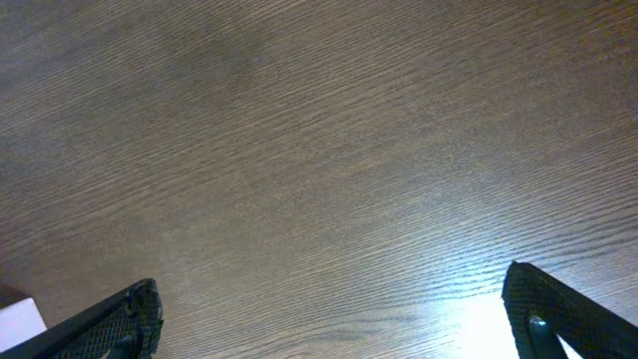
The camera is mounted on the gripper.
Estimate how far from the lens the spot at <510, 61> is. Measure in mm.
249 mm.

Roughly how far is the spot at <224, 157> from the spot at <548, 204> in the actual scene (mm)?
265 mm.

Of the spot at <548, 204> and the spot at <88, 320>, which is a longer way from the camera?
The spot at <548, 204>.

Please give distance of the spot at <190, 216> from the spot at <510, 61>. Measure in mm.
287 mm.

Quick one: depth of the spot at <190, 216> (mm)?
275 mm.

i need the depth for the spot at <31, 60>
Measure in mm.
271 mm.

